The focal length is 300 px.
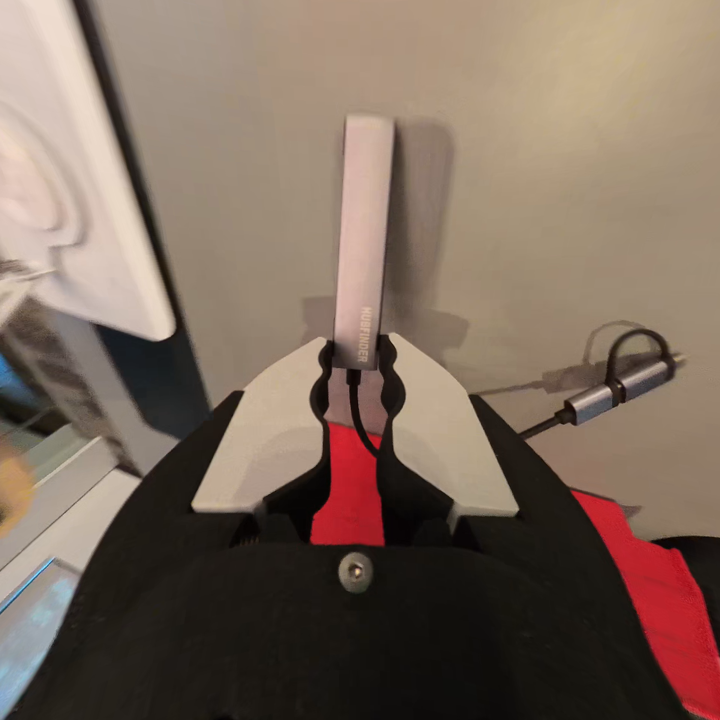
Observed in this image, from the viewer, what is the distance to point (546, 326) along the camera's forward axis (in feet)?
0.51

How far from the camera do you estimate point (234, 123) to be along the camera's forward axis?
0.15 metres

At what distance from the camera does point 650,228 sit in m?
0.12

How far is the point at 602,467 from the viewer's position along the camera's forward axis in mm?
196

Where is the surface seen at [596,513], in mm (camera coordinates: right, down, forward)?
(154, 100, 197)

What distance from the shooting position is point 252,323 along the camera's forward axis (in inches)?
8.65

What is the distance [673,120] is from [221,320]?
0.824 feet

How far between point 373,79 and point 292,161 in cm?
4.9

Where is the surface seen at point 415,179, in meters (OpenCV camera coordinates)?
(0.025, -0.081, 0.136)

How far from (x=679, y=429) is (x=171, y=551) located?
0.775 ft

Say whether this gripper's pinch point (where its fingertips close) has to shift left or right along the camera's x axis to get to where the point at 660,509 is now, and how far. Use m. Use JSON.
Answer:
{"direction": "right", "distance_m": 0.200}

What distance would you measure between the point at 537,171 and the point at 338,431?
20.4 cm

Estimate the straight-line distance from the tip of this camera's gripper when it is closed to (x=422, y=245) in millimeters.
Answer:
60

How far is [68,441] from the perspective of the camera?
2663mm

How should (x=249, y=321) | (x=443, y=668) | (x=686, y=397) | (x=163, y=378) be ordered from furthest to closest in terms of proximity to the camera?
1. (x=163, y=378)
2. (x=249, y=321)
3. (x=686, y=397)
4. (x=443, y=668)

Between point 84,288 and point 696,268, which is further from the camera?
point 84,288

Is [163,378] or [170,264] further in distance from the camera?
[163,378]

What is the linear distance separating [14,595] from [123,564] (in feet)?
11.48

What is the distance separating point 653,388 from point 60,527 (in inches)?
144.08

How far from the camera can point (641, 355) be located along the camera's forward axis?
0.490 ft

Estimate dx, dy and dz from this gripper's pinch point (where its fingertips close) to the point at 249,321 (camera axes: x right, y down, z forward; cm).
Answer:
(-7.9, -1.9, 7.6)

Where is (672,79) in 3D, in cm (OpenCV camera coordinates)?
(10.1, -9.1, 9.8)

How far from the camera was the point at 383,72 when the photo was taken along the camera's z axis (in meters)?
0.12

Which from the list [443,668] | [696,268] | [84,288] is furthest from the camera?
[84,288]

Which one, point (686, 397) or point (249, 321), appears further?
point (249, 321)

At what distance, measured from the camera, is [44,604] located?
2.12 metres

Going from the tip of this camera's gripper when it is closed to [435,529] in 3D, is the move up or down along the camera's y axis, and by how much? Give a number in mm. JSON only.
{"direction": "down", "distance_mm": 41}
